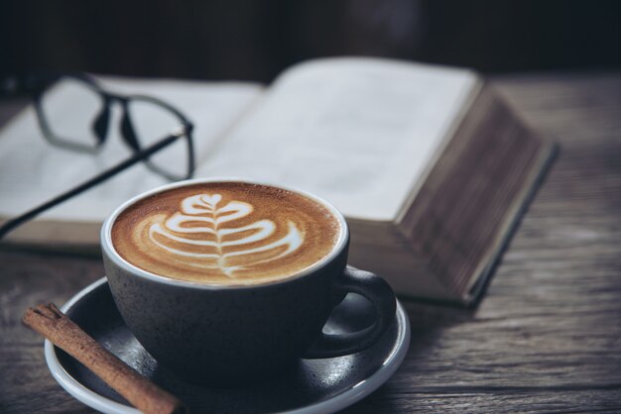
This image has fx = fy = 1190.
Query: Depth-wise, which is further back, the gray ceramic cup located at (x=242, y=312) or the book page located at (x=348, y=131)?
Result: The more distant is the book page.
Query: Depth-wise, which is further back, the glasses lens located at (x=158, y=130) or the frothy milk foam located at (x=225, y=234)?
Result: The more distant is the glasses lens.
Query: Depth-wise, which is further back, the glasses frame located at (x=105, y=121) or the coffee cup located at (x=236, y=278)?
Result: The more distant is the glasses frame.
